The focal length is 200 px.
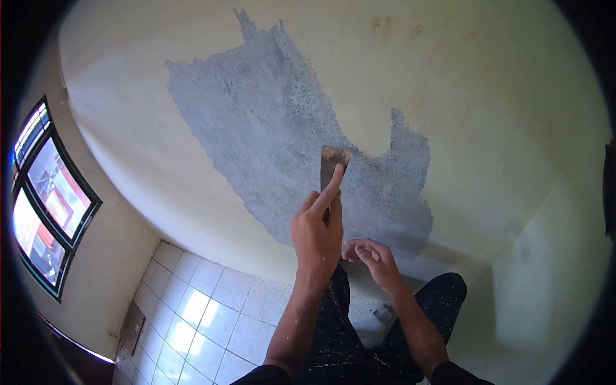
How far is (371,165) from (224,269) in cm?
147.8

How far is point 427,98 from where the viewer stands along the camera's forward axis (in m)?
0.219

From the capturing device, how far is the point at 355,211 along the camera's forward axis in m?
0.446

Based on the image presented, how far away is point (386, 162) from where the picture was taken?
322 millimetres

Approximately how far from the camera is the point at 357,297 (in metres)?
1.047

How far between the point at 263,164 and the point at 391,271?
0.356 meters

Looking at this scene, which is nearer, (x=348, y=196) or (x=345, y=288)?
(x=348, y=196)

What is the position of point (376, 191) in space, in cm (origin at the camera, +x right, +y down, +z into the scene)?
(12.3, 0.2, 38.0)

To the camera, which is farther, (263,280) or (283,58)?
(263,280)

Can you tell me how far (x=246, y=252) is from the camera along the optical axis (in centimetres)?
97.2

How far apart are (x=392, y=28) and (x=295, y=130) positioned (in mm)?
228

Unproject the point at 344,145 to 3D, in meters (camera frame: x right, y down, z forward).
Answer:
(0.049, -0.076, 0.322)

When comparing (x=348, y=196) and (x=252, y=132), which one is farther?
(x=348, y=196)

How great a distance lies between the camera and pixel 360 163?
1.119ft

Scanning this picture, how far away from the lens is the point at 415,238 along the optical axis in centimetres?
46.7

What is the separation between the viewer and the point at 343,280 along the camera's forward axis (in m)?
0.589

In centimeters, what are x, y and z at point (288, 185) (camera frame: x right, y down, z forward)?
(-6.0, -1.1, 44.4)

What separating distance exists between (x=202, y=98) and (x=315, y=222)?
32.3cm

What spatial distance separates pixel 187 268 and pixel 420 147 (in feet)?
6.381

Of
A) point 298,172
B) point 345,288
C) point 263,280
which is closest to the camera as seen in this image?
point 298,172

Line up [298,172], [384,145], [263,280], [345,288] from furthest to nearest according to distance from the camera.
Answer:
1. [263,280]
2. [345,288]
3. [298,172]
4. [384,145]

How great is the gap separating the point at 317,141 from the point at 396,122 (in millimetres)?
137

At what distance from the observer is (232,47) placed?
23.2 centimetres
